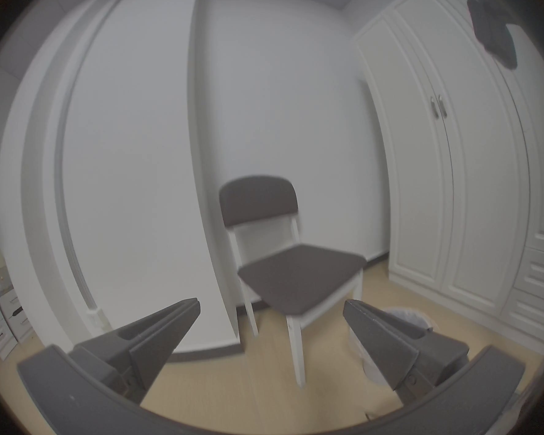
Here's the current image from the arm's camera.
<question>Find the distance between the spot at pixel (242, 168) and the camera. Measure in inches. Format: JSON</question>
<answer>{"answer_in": 31.8}</answer>
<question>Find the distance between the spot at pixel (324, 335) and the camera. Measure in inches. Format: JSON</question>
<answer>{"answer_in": 25.4}</answer>
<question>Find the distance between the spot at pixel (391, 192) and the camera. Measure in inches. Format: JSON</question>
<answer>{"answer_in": 33.3}</answer>
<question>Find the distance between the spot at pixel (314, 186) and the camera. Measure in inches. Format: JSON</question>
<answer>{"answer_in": 37.0}</answer>
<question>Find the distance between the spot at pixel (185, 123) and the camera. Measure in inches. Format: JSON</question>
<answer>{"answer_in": 18.1}</answer>
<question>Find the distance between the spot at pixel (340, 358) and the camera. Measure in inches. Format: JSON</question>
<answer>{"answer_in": 19.6}</answer>
